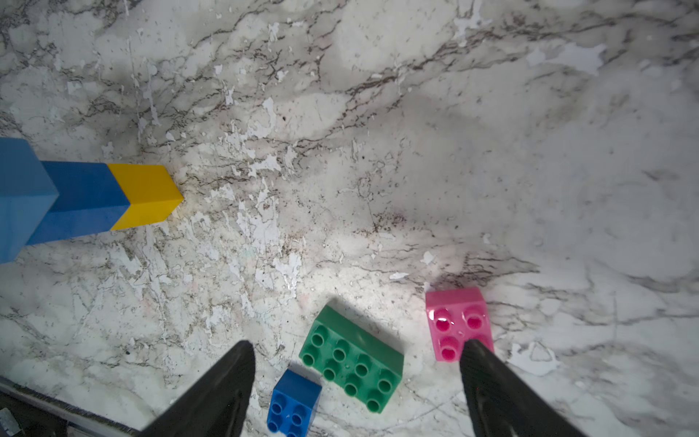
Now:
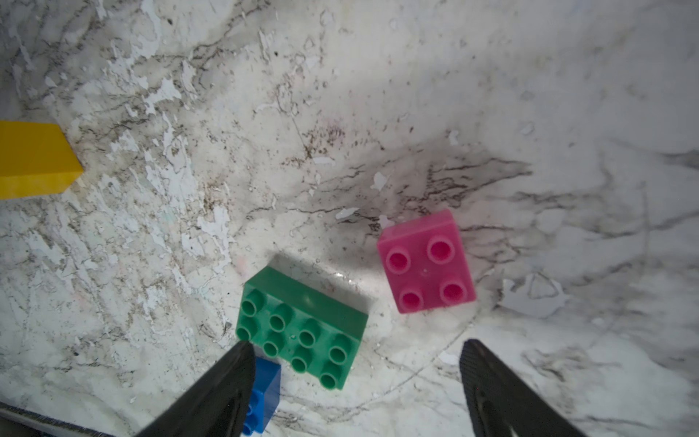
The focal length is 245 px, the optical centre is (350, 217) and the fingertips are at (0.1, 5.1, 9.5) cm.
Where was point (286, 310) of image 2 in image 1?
[345, 345]
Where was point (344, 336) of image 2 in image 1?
[390, 371]
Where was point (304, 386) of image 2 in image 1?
[340, 407]
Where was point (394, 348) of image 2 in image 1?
[421, 384]
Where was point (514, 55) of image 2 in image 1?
[534, 194]
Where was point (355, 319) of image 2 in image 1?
[396, 358]
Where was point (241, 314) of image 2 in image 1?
[308, 343]
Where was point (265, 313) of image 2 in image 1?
[327, 345]
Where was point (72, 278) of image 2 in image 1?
[144, 287]
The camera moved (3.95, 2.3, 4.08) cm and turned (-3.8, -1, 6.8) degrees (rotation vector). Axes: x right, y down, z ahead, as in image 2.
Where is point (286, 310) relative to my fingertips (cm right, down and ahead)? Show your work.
Match in image 1: (345, 345)
Lens distortion: small
Without the rotation = (345, 345) rotated by (3.8, 1, -6.8) degrees = (363, 325)
Parallax in x = 363 − 286 = 77 px
Pixels from centre = 363 − 350 = 13 px
Depth = (focal length × move right − pixels from centre × move ahead) / parallax = (245 × 3.95 − 13 × 4.08) / 77 = (967.75 − 53.04) / 77 = 914.71 / 77 = 11.9 cm
Right of the camera ≈ -3.1 cm
Down from the camera ≈ 4.2 cm
From the fingertips = (right, down, depth) − fingertips = (-3.1, 4.2, 11.9) − (0.1, 5.1, 9.5) = (-3.2, -0.9, 2.4) cm
Between the fingers? no
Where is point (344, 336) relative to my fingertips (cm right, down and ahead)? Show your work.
Match in image 1: (390, 371)
Lens distortion: small
Without the rotation = (390, 371) rotated by (3.8, 1, -6.8) degrees = (409, 344)
Parallax in x = 409 − 344 = 65 px
Pixels from centre = 409 − 350 = 59 px
Depth = (focal length × move right − pixels from centre × move ahead) / parallax = (245 × 3.95 − 59 × 4.08) / 65 = (967.75 − 240.72) / 65 = 727.03 / 65 = 11.2 cm
Right of the camera ≈ -0.3 cm
Down from the camera ≈ 5.1 cm
From the fingertips = (right, down, depth) − fingertips = (-0.3, 5.1, 11.2) − (0.1, 5.1, 9.5) = (-0.4, 0.0, 1.7) cm
Between the fingers? maybe
